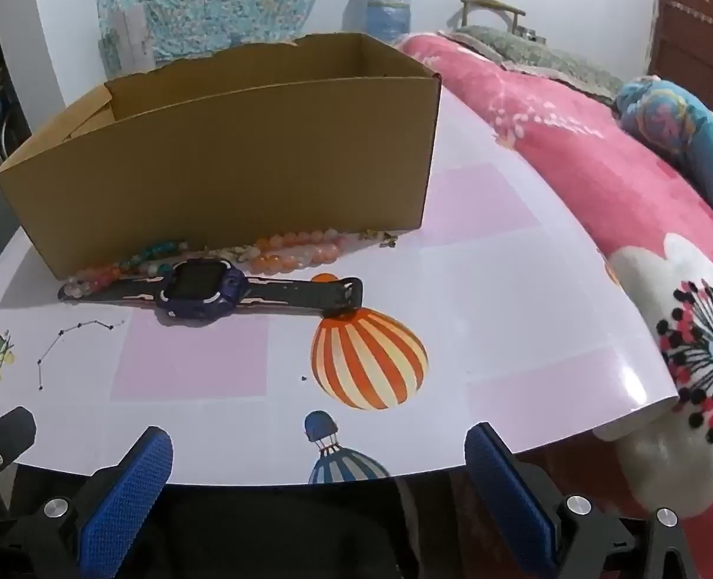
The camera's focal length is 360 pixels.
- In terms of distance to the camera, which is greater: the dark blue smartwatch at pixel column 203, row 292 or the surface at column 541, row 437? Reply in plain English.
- Of the two, the dark blue smartwatch at pixel column 203, row 292 and the surface at column 541, row 437, the farther is the dark blue smartwatch at pixel column 203, row 292.
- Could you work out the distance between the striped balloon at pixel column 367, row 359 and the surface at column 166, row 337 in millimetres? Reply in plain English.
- The Euclidean distance from the striped balloon at pixel column 367, row 359 to the surface at column 166, row 337 measures 115 millimeters.
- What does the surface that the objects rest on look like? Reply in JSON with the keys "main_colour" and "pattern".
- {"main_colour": "white", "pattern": "pale pink squares and printed hot-air balloons"}
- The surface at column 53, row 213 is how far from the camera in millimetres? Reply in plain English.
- In camera coordinates, the surface at column 53, row 213 has a depth of 155 millimeters.
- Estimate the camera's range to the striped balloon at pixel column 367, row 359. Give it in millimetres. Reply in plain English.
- Measured from the camera, the striped balloon at pixel column 367, row 359 is 179 millimeters away.
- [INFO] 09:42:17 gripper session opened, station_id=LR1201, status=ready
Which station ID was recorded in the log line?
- The recorded station ID was LR1201.
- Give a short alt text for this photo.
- Watch, beads and cardboard box on table
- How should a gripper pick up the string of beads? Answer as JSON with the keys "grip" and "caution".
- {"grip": "close gently on a few beads and lift slowly", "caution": "avoid snagging nearby items or pulling hard enough to snap the string"}
